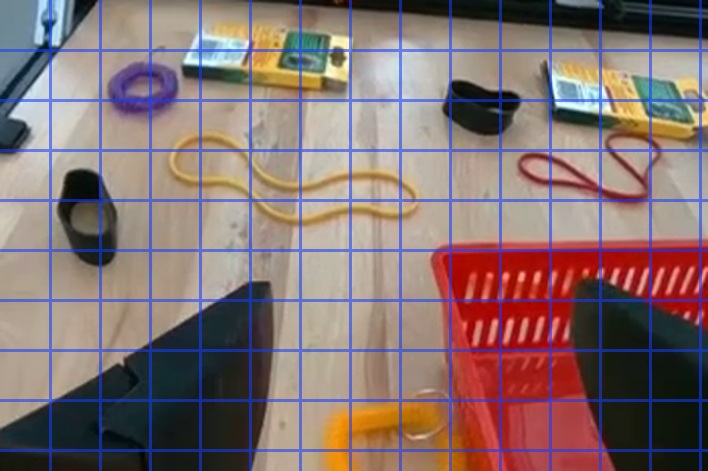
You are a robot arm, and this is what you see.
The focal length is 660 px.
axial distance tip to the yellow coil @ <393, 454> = 10.5 cm
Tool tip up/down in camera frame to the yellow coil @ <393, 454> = down
